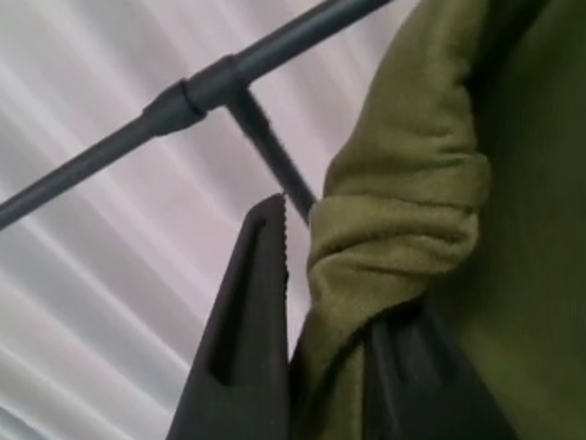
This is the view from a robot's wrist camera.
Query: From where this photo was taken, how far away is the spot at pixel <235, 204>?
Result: approx. 1.22m
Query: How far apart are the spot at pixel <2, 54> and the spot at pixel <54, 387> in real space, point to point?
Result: approx. 0.93m
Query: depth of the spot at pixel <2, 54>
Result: approx. 0.99m
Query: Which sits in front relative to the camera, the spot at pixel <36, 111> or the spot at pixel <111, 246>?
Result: the spot at pixel <36, 111>
